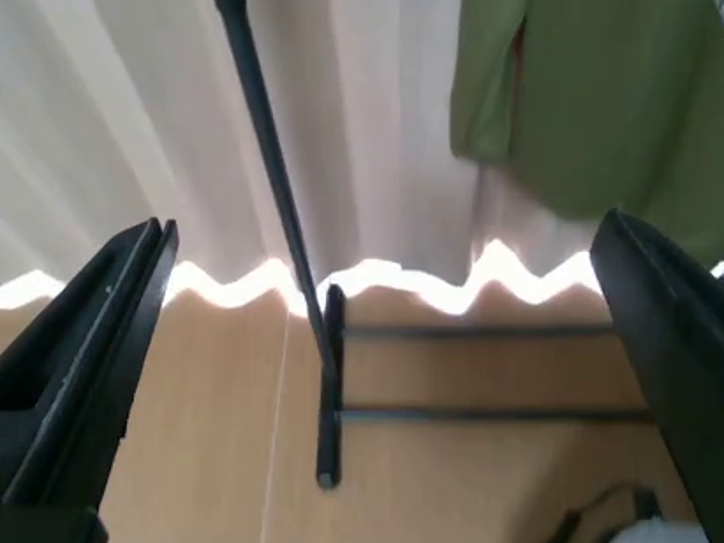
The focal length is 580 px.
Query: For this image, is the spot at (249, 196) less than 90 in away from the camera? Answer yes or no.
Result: yes
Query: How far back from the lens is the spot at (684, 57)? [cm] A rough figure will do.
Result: 50
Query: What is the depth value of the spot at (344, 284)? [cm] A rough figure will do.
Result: 121
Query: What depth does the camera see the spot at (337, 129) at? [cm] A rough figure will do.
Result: 87
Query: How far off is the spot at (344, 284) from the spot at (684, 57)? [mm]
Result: 805
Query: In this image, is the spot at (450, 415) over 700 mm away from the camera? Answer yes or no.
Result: yes
